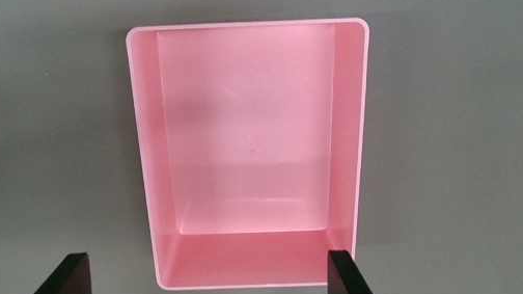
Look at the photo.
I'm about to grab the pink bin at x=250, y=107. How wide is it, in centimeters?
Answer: 24.6 centimeters
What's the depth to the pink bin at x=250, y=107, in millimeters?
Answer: 524 millimeters
